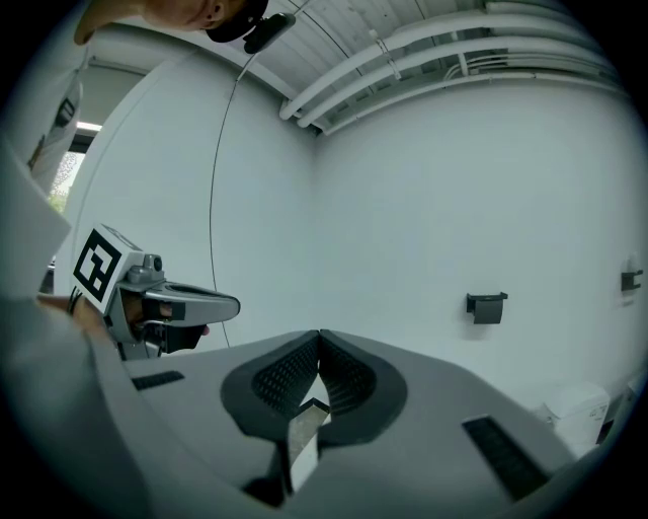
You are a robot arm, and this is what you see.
Which is the closer of the two, the spot at pixel [313, 131] or the spot at pixel [225, 335]?
=> The spot at pixel [225, 335].
Report the point-to-point distance between the spot at pixel [223, 198] and the spot at pixel [331, 150]. I need it in inches.
=> 41.8in.
Which is at a greater distance from the camera, the spot at pixel [331, 150] or the spot at pixel [223, 198]?
=> The spot at pixel [331, 150].
how far apart the spot at pixel [313, 131] and the spot at pixel [388, 284]
I need it in inches.
=> 67.5in.
depth from camera for the spot at pixel [388, 284]
I need it in inches.
=> 33.8in.
